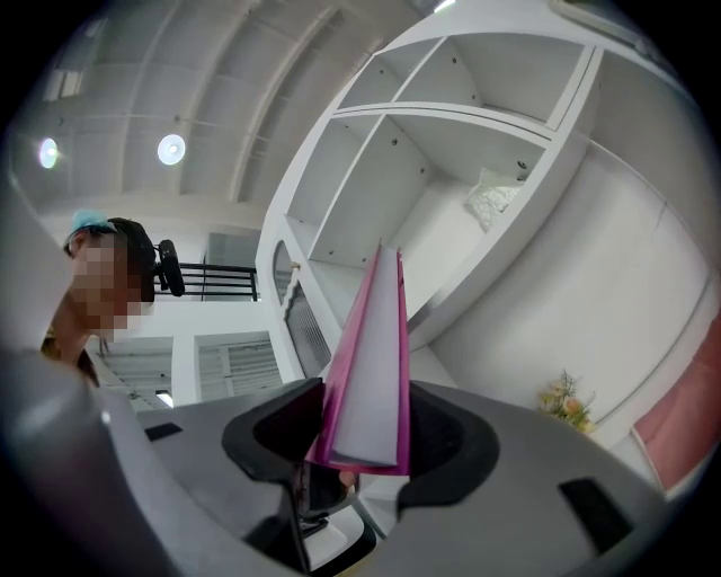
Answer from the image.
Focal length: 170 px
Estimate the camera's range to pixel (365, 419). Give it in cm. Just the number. 6
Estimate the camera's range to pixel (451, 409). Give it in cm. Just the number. 5
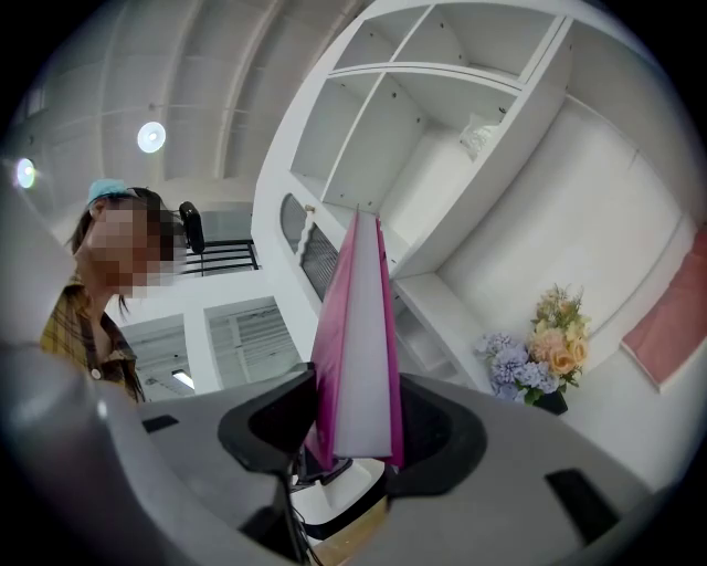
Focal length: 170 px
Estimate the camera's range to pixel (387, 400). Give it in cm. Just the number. 7
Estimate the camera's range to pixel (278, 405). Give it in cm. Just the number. 6
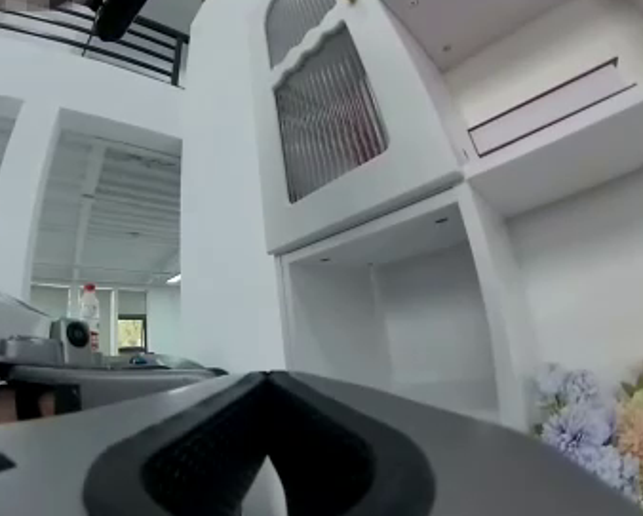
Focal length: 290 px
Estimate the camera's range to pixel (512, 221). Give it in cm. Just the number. 42
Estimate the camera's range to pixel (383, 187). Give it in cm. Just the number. 30
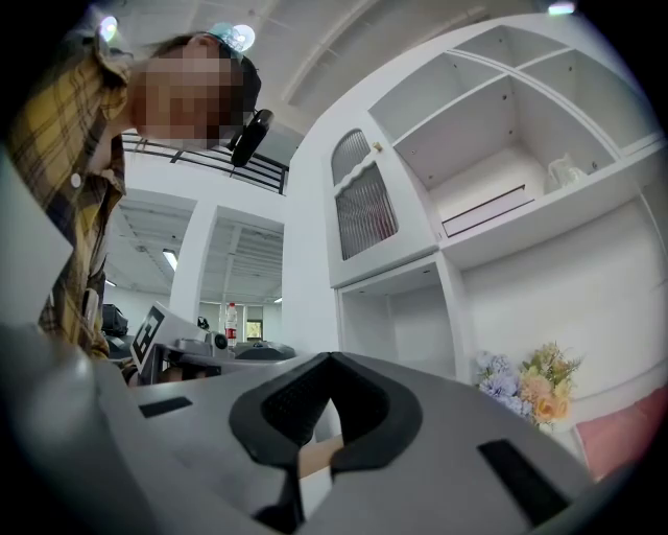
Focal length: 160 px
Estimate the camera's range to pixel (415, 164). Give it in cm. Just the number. 39
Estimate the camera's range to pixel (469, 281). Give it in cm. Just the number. 36
